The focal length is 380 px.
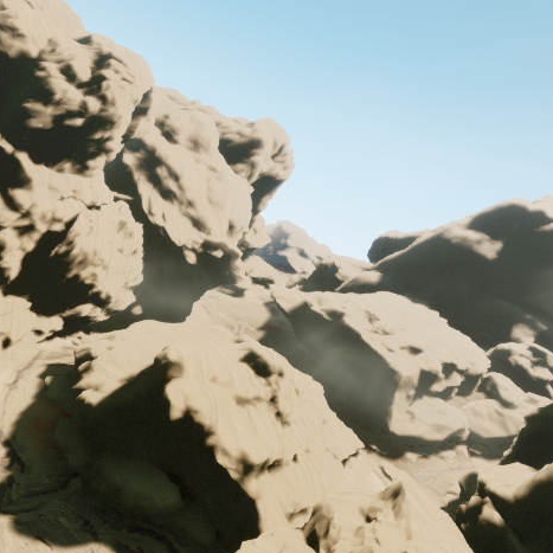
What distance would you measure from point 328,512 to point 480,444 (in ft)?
143

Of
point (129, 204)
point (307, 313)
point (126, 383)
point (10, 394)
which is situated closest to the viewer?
point (126, 383)

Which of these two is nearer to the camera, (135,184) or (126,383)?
(126,383)

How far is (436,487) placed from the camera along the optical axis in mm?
47404

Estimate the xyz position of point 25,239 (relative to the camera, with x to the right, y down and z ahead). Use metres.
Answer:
(-27.93, -4.10, 39.10)

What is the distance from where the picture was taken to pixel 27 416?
104 ft

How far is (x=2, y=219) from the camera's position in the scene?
3761cm

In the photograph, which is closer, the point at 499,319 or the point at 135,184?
the point at 135,184

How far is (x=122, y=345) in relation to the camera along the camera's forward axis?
121 ft

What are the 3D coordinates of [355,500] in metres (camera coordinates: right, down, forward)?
(4.25, 12.43, 22.53)

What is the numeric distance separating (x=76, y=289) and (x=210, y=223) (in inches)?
1072

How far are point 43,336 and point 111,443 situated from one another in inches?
837

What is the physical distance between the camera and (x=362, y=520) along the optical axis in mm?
21089

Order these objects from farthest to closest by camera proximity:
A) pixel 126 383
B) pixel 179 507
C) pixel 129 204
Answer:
pixel 129 204 > pixel 126 383 > pixel 179 507

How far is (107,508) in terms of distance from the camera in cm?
2640

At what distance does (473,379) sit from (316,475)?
39.2 m

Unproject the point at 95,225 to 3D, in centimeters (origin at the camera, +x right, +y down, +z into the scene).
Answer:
(-2221, -626, 4375)

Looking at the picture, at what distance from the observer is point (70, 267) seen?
1706 inches

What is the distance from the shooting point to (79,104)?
42.1 m

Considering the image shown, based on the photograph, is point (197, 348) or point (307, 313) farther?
point (307, 313)

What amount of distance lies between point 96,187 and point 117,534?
37971 mm

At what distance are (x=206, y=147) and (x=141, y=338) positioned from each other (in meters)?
49.9

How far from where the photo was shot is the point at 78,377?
33236 millimetres
